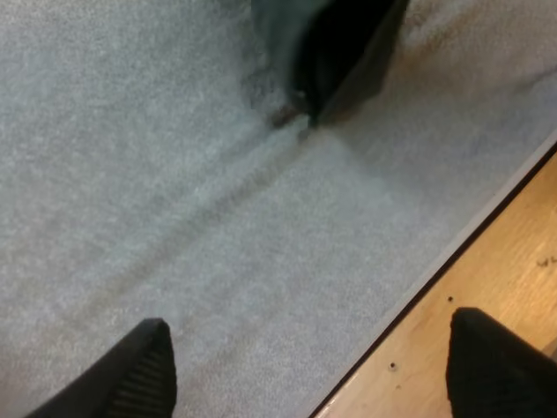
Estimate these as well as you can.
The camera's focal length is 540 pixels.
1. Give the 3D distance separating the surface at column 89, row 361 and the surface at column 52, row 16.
I get 25.1 cm.
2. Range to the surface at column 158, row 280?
The surface at column 158, row 280 sits about 35.8 cm away.
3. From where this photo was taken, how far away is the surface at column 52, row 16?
Around 40.6 cm.
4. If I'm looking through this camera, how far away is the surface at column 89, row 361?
Around 33.5 cm.
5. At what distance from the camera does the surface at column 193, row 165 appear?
Roughly 38.8 cm from the viewpoint.
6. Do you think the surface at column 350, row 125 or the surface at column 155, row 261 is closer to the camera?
The surface at column 155, row 261 is closer to the camera.
